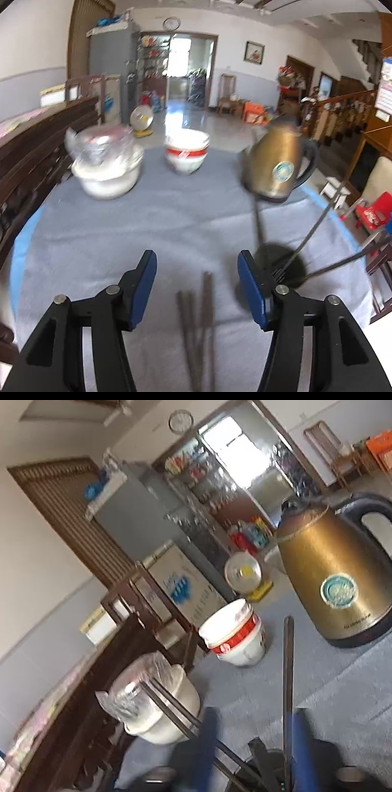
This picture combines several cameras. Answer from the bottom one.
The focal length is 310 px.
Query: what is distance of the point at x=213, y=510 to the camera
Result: 4.60m
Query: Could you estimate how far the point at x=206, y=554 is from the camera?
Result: 3.12m
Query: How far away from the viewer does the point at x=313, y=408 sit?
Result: 3.68m
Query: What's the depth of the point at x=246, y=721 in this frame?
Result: 0.48m
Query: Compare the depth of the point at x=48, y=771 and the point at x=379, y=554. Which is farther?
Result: the point at x=48, y=771
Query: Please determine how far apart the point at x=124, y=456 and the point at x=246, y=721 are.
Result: 4.89m
